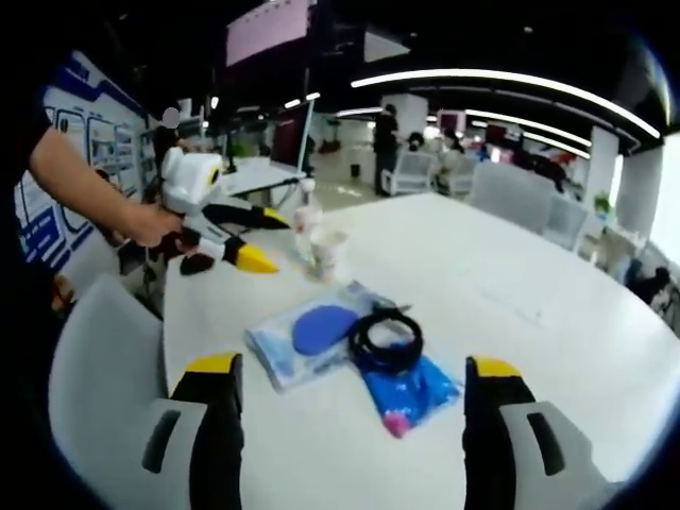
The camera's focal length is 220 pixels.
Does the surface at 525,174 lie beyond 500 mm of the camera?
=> Yes.
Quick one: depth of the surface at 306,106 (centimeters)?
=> About 56.5 cm.
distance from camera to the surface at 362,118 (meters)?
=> About 4.600 m.
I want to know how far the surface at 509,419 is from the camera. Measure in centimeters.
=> About 4.5 cm.
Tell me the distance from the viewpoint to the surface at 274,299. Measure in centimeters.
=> About 38.9 cm.
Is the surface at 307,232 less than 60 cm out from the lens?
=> Yes.
